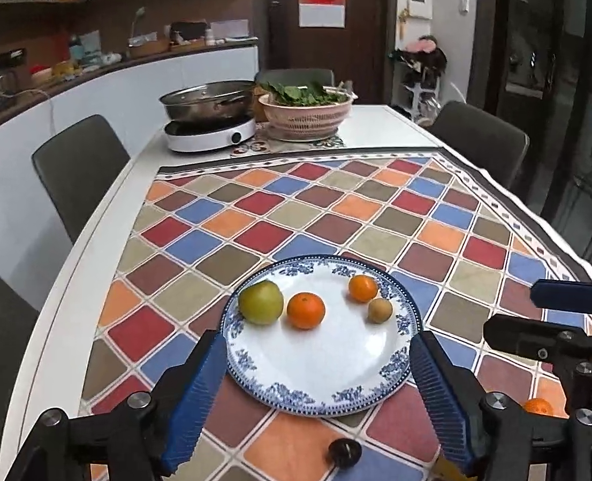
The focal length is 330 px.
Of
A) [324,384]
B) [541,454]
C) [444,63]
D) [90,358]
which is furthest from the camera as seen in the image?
[444,63]

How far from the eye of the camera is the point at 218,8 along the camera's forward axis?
66.39 inches

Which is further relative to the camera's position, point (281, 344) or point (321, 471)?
point (281, 344)

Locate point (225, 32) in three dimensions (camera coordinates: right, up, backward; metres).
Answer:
(-0.466, 1.320, -1.759)

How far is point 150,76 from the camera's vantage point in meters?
1.629

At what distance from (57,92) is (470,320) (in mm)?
1588

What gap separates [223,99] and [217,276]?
466mm

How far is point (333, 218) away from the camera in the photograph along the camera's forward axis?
530mm

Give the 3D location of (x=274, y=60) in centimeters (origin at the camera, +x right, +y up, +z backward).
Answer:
(-16.8, 128.5, -210.6)

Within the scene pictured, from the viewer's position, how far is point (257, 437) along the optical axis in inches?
9.88

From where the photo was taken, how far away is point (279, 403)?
266 millimetres

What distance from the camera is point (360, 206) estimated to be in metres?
0.555

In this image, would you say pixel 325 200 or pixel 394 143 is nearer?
pixel 325 200

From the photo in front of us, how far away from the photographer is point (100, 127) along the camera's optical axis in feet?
2.781

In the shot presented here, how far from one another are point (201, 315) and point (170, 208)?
0.913 feet

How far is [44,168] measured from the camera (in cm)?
62.4

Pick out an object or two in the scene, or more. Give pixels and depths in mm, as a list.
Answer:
- small brown fruit (379, 311): 340 mm
- green apple (260, 303): 331 mm
- steel pan (210, 113): 734 mm
- blue-and-white plate (322, 380): 292 mm

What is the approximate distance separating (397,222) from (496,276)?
0.181 meters
